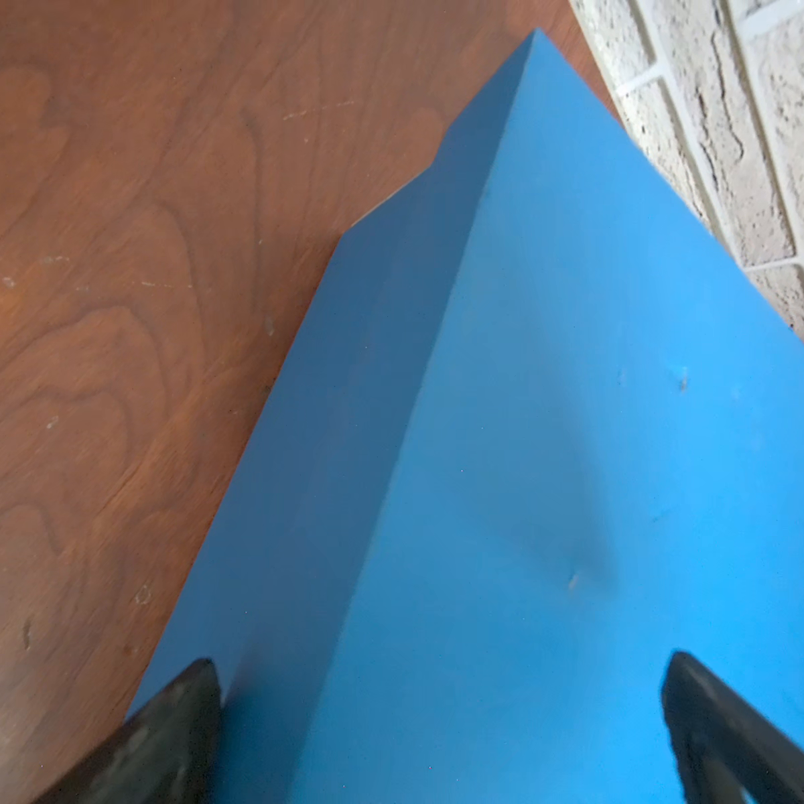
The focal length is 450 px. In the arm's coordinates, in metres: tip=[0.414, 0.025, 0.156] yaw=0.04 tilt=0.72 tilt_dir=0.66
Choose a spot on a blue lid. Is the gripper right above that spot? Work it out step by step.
Blue lid: at (579, 454)
Where the gripper would land: (447, 666)
Error right in the image ~ 0.039 m
Error up in the image ~ 0.038 m
Image right, in the arm's axes = (cos(yaw), sin(yaw)) = (cos(0.04), sin(0.04)) = (0.999, 0.040)
Image up, in the arm's axes = (-sin(yaw), cos(yaw)) = (-0.040, 0.999)
Move = error right * image right + error up * image up = 0.039 * (0.999, 0.040) + 0.038 * (-0.040, 0.999) = (0.037, 0.040) m
Target = tip + move = (0.414, 0.025) + (0.037, 0.040) = (0.451, 0.065) m
Length of the move = sqrt(0.037**2 + 0.040**2) = 0.054 m
Lined up (within 0.02 m)? 0.054 >= 0.02, so no
